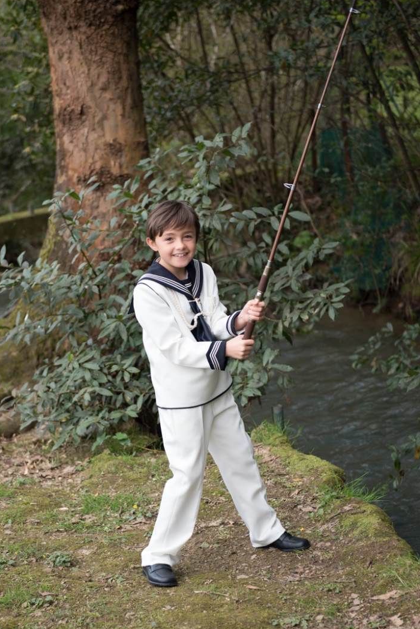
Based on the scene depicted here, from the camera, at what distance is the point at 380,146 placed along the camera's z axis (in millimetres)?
9659

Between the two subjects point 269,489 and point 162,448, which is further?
point 162,448

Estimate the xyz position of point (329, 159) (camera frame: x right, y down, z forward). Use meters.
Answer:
(1.73, -2.24, 10.86)

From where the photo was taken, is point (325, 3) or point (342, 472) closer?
point (342, 472)

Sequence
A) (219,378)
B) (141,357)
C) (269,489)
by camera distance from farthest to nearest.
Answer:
(141,357), (269,489), (219,378)

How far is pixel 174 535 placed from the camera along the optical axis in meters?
3.18

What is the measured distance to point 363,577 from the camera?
124 inches

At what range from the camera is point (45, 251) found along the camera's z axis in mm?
5844

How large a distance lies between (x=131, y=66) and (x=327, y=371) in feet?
13.6

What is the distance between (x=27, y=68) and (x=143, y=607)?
278 inches

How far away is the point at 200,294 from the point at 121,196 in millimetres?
2091

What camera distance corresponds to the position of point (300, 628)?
2.81 m

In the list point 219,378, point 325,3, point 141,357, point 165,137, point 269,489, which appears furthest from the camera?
point 165,137

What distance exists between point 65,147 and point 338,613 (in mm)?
4022

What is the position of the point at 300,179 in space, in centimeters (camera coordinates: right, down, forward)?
(139, -207, 1149)

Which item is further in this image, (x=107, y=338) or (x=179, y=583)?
(x=107, y=338)

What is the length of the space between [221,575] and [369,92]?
6.61 meters

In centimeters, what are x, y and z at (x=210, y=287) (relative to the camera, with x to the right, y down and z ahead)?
(0, -12, 328)

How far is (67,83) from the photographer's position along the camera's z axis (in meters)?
5.59

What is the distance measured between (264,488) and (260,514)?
116mm

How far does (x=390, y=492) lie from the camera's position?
5609 mm

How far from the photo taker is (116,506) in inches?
161

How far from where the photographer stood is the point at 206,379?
311 centimetres
